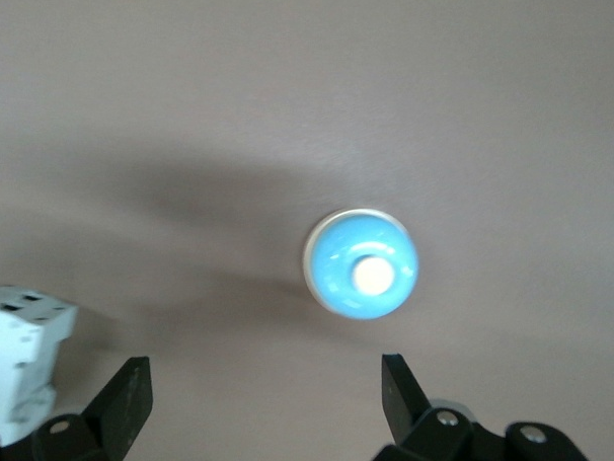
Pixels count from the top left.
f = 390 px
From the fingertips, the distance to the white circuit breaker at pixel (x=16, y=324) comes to 14 centimeters.
